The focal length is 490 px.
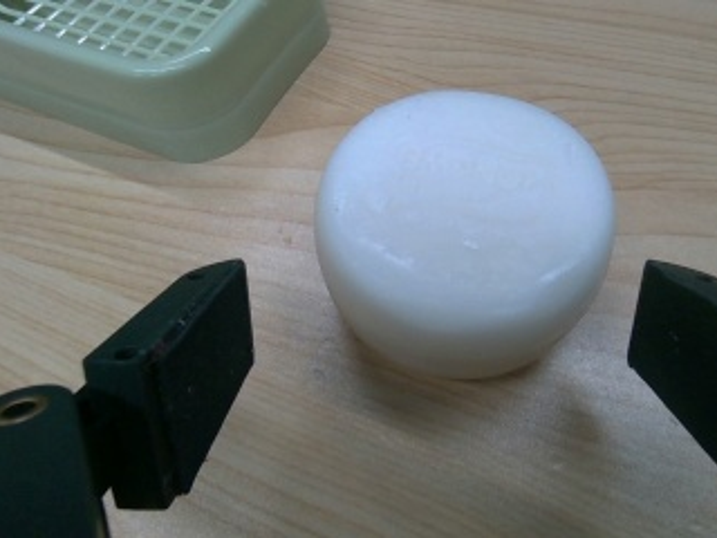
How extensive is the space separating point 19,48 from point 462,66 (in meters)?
0.139

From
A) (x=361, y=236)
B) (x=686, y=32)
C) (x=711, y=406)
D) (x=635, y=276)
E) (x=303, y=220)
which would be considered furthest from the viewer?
(x=686, y=32)

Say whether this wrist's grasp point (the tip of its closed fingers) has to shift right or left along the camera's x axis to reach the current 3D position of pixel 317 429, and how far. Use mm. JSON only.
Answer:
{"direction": "left", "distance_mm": 28}

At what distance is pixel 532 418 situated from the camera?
0.112 m

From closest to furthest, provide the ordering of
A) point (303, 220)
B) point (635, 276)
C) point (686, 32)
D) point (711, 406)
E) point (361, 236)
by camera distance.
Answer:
1. point (711, 406)
2. point (361, 236)
3. point (635, 276)
4. point (303, 220)
5. point (686, 32)

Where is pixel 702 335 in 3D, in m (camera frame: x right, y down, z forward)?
(0.052, 0.010, 0.070)

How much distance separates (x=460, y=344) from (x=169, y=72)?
10.8cm

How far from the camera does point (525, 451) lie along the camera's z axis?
10.9 cm

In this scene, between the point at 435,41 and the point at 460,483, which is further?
the point at 435,41

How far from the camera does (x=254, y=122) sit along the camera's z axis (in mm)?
163

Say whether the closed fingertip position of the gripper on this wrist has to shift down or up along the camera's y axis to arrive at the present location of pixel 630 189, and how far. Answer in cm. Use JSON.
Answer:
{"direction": "up", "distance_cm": 3.0}

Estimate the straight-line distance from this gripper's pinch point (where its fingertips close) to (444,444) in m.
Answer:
0.034

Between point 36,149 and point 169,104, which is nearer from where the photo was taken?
point 169,104

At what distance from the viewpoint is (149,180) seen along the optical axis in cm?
16.1

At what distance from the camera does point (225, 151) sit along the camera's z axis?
0.161 metres

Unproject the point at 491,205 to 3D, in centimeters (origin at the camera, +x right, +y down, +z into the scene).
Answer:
(2.7, -1.3, 9.7)

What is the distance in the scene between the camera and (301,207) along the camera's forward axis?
149 mm

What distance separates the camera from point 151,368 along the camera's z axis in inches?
2.52

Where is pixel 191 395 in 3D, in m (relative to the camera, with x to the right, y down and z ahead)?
(-0.024, 0.018, 0.072)

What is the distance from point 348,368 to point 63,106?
131 millimetres

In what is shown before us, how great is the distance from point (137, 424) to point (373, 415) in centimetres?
6.3

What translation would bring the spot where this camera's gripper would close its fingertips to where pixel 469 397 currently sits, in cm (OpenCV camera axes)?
(0.8, 2.5, 0.5)

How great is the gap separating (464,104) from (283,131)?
0.074 meters

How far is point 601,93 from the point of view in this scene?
159 millimetres

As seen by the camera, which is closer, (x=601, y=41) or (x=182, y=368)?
(x=182, y=368)

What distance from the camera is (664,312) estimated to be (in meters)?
0.078

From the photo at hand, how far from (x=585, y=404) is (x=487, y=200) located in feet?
0.184
